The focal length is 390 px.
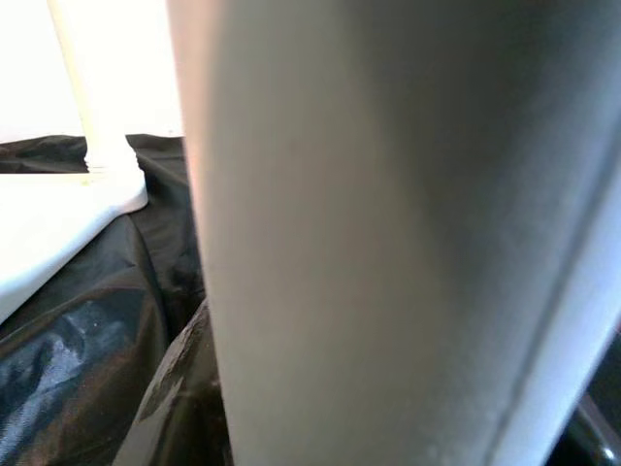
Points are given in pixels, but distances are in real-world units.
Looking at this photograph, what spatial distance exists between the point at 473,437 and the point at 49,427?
18.5 cm

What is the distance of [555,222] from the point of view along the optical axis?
0.05 m

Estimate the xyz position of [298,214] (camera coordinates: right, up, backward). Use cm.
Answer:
(-0.2, 0.2, -5.5)

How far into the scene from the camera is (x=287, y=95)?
0.05m

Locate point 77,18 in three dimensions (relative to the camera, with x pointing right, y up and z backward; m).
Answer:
(-0.215, 0.192, -0.356)

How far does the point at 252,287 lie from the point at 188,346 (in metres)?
0.02

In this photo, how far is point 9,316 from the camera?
24.0 centimetres

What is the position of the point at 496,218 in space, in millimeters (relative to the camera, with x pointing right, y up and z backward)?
(23, 1, -49)

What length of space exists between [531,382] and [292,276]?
4.1cm

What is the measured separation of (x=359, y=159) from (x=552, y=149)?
0.074 ft

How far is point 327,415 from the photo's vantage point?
0.209 ft

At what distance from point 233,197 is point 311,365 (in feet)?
0.09

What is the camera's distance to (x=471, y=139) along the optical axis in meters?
0.05

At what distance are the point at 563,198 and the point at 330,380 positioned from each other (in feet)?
0.14

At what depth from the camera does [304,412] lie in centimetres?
6.4

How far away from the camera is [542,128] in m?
0.04

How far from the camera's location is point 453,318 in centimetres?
5.4

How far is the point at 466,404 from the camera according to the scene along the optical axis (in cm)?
6.1
